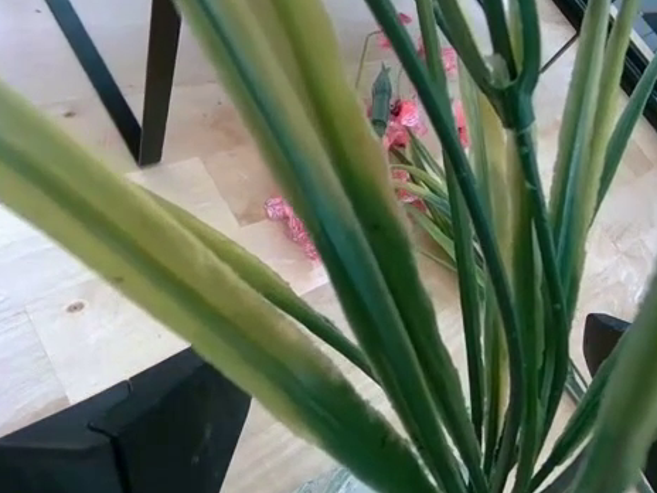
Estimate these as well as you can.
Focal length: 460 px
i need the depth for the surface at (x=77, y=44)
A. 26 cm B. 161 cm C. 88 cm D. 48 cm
A

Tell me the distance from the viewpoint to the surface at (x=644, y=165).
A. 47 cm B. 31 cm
A

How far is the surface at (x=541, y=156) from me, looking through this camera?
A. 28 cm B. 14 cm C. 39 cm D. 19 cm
C

